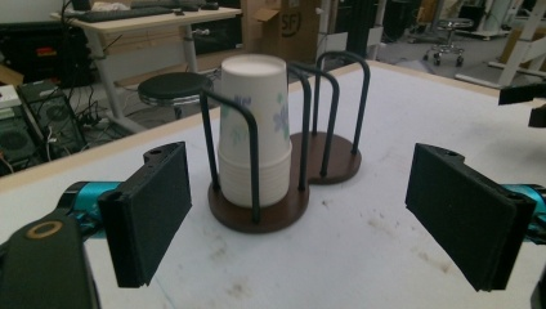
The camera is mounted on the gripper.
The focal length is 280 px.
the surface at [7, 224] camera depth (meters):
0.3
extra camera distance the surface at [119, 59] compared to the cups located at [272, 147] (meters):
1.4
the surface at [43, 152] camera depth (meters):
1.2
the surface at [419, 32] range from camera (meters):
3.7
the surface at [156, 116] depth from viewpoint (meters):
1.8
the surface at [282, 122]-the surface at [141, 129] closer to camera:
surface at [282, 122]
measured distance the surface at [282, 122] to the surface at [156, 116] (meters):
1.8
point-to-point distance the surface at [7, 224]–the cups located at [272, 147] (meters):
0.3
